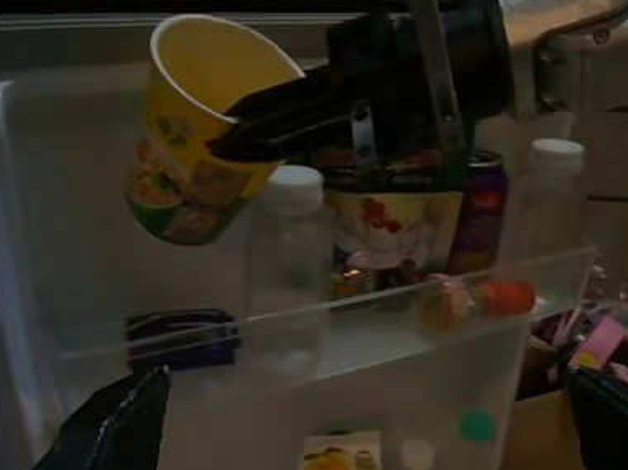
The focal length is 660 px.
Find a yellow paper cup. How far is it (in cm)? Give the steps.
Pixel: (188, 193)
Opposite edges: (176, 242), (236, 23)
Size in the image = √((236 - 176)² + (242 - 23)²) = 227 px
Actual size ≈ 12.5 cm
Distance from the camera = focal length × actual size / size in the image = 660 × 12.5 / 227 = 36.3 cm
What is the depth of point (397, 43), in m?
0.265
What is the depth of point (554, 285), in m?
0.502
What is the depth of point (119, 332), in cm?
43.8
